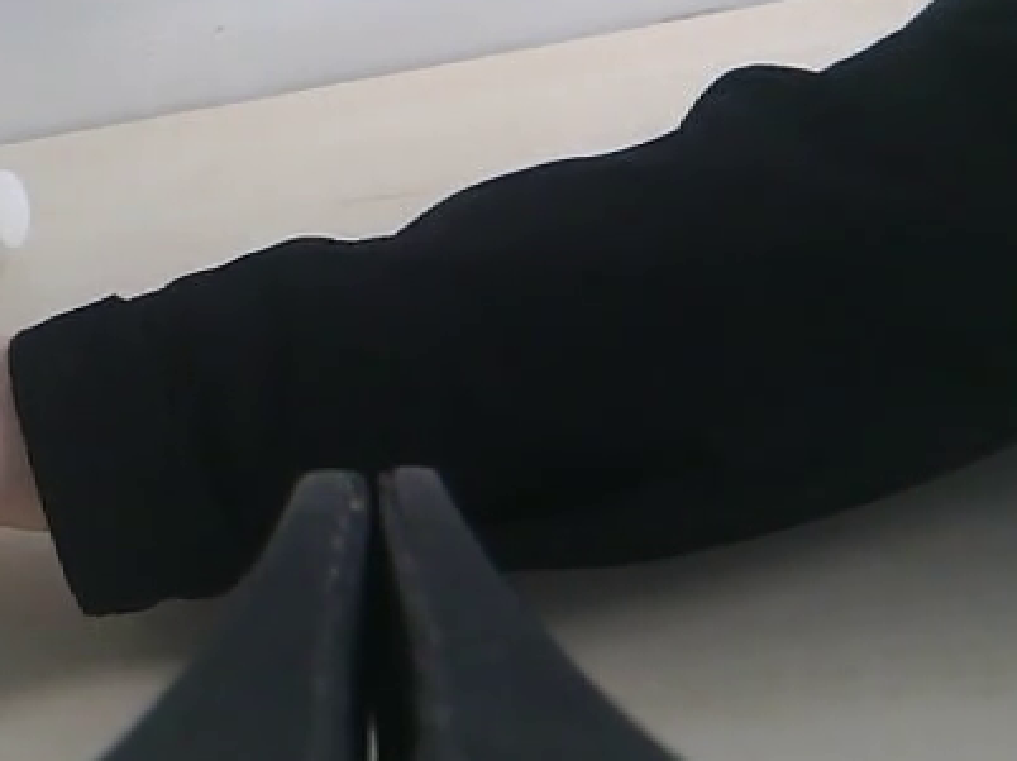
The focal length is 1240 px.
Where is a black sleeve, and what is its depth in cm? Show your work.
Location: (739, 327)
Edges: (595, 160), (765, 529)
Size in the image = √((765 − 595)² + (529 − 160)²) = 406 px
Actual size ≈ 10.0 cm
Distance = focal length × actual size ÷ size in the image = 1240 × 10.0 ÷ 406 = 30.5 cm
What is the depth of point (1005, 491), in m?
0.345
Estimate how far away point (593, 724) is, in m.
0.075
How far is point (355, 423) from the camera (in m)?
0.302
